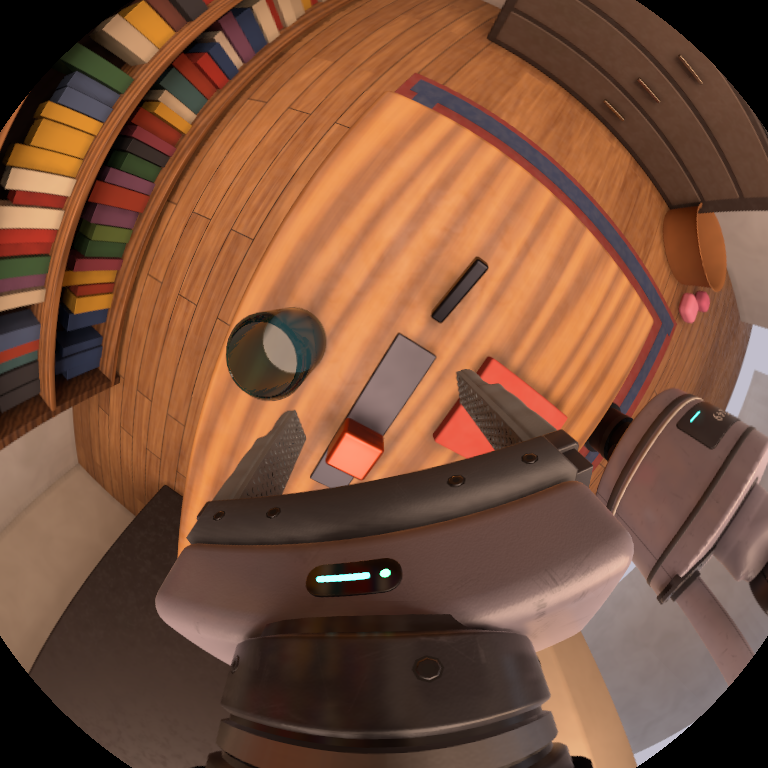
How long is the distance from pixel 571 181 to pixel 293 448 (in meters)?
1.52

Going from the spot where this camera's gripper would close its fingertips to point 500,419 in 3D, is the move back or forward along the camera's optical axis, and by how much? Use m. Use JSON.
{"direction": "back", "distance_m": 0.075}

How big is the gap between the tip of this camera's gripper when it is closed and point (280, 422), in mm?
65

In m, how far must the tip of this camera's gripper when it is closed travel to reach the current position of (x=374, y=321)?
0.18

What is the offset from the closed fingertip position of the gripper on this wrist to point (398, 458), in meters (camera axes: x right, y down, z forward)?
(0.026, 0.096, 0.220)

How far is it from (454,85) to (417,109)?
3.733 feet

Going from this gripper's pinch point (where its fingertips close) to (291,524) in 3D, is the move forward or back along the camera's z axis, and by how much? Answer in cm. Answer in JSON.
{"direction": "back", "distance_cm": 12.3}

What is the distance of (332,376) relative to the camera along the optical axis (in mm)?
364

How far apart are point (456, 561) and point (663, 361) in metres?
2.14

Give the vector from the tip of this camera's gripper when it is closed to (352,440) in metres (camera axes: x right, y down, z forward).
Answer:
(-0.035, 0.054, 0.149)

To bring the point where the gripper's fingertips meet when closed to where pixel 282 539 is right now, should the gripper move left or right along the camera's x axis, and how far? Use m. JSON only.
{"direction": "left", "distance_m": 0.021}

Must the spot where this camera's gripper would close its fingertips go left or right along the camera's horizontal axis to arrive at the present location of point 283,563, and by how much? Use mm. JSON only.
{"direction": "left", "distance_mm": 18}

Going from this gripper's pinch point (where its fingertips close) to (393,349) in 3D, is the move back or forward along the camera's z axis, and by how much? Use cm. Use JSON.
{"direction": "forward", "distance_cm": 16.1}

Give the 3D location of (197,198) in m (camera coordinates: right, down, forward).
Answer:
(-0.845, -0.841, 0.852)

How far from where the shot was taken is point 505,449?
0.07 meters

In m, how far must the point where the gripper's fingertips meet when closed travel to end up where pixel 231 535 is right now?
0.13

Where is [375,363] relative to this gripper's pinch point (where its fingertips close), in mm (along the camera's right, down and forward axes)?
(-7, -42, 175)

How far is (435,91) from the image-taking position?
2.327 ft

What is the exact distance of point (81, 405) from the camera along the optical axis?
113.8 centimetres

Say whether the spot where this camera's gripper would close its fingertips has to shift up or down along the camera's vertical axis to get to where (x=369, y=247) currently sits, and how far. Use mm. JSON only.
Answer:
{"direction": "up", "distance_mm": 184}
